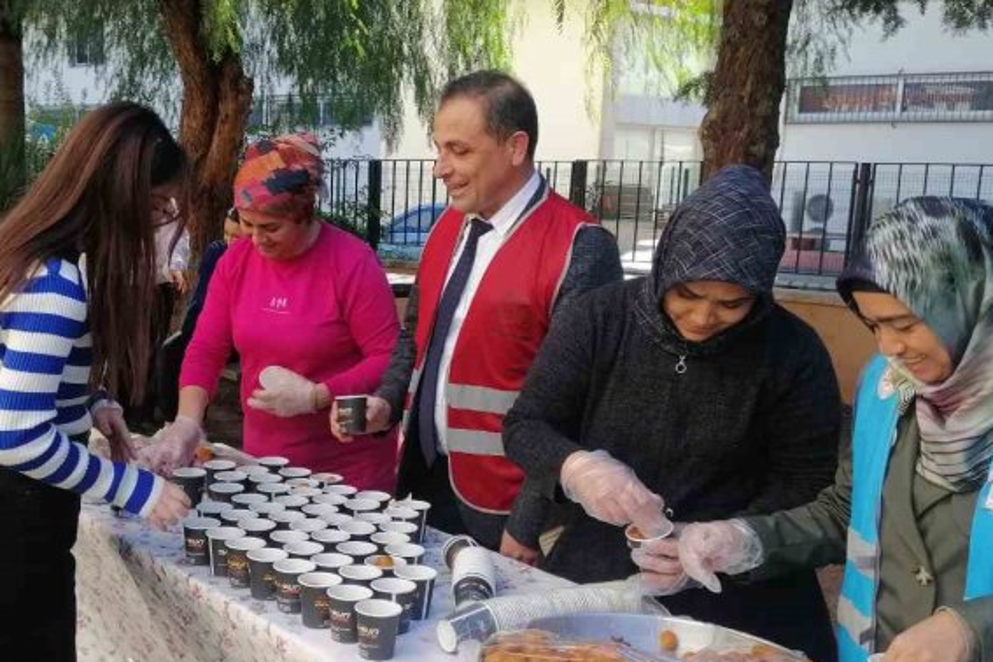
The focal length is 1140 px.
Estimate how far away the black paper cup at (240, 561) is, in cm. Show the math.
Endpoints: (244, 534), (244, 588)
Physical span ≈ 10.4 cm
Span in pixels = 588 − 534 = 54 px
Depth = focal length × physical span ÷ span in pixels = 1140 × 10.4 ÷ 54 = 219.6 cm
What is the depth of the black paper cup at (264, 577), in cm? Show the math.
Endpoints: (266, 547), (266, 601)
Physical span ≈ 9.9 cm
Span in pixels = 601 − 547 = 54 px
Depth = focal length × physical span ÷ span in pixels = 1140 × 9.9 ÷ 54 = 209.0 cm
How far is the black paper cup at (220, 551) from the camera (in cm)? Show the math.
Endpoints: (232, 526), (213, 576)
Physical span ≈ 10.6 cm
Span in pixels = √((232 − 213)² + (576 − 526)²) = 53 px
Depth = focal length × physical span ÷ span in pixels = 1140 × 10.6 ÷ 53 = 228.0 cm
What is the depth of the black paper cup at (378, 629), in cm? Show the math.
Endpoints: (378, 598), (378, 661)
Physical span ≈ 10.0 cm
Span in pixels = 661 − 598 = 63 px
Depth = focal length × physical span ÷ span in pixels = 1140 × 10.0 ÷ 63 = 181.0 cm
